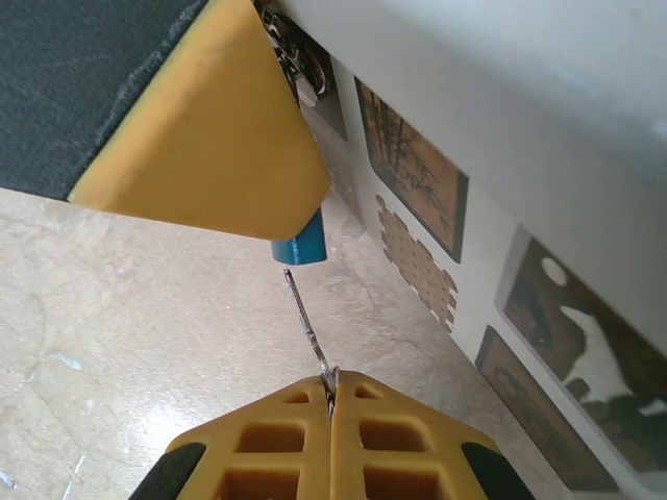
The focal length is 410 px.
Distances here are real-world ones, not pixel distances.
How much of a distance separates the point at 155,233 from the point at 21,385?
8.4cm

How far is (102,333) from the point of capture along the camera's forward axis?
0.566 feet

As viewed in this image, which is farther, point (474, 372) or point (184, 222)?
point (474, 372)

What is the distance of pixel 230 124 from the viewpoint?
0.197 ft

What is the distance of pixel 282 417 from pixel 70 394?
13.8 cm

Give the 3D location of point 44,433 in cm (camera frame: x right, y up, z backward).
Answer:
(-11.4, -7.4, -16.2)

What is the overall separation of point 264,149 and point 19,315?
0.185m

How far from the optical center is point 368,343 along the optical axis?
0.476ft

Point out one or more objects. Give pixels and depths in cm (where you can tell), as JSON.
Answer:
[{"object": "padlock", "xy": [300, 243], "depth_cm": 8.5}, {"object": "white box", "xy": [584, 177]}, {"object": "key", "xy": [304, 318]}]

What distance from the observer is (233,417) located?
0.073 m

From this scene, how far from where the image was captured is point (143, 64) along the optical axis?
53mm

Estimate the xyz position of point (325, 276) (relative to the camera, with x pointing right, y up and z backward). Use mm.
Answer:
(-2, -11, -158)

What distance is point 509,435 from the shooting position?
4.91 inches

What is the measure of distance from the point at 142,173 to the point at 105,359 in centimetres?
14.3

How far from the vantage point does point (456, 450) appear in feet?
0.203

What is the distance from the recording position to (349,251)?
0.159m

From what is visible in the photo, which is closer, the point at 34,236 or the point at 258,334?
the point at 258,334
